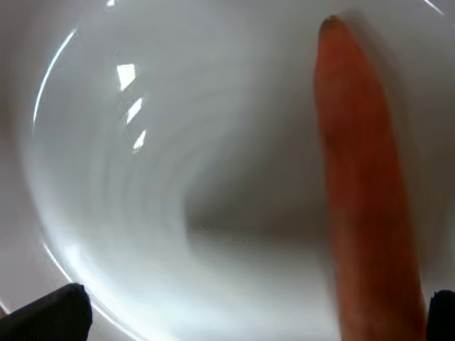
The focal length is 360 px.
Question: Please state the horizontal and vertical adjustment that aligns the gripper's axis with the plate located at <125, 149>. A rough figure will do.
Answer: left: 4 centimeters / up: 3 centimeters

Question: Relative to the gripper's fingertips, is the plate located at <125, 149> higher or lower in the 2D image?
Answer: higher

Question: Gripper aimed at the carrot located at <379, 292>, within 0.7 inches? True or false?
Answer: false

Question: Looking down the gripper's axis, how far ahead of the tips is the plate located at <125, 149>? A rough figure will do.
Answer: 4 centimeters

